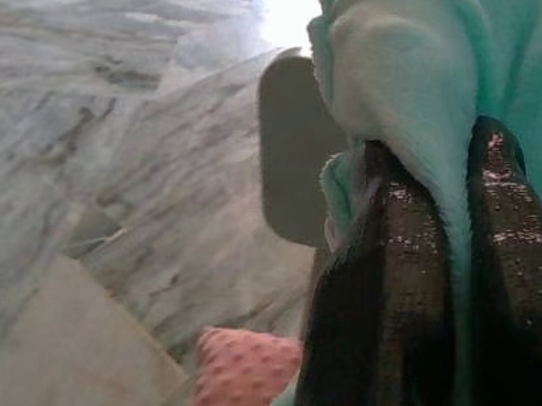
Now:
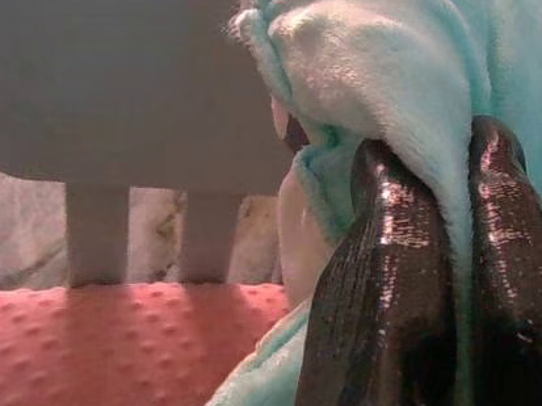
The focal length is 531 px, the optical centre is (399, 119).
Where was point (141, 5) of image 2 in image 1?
hidden
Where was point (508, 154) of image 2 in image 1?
on the gripper
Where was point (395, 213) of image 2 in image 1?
on the gripper
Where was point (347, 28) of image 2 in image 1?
moved
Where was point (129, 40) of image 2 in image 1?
hidden
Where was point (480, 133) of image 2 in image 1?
on the gripper
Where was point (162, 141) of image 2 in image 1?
hidden
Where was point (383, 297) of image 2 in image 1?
on the gripper
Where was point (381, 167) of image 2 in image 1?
on the gripper
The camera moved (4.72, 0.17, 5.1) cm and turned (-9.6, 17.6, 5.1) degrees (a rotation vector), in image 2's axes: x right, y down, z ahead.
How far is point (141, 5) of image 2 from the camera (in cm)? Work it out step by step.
Match in image 1: hidden, so can't triangulate
Depth ≈ 37.0 cm
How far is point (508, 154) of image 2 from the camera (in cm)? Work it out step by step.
Match in image 1: it moves with the camera, so can't triangulate
Depth ≈ 7.9 cm
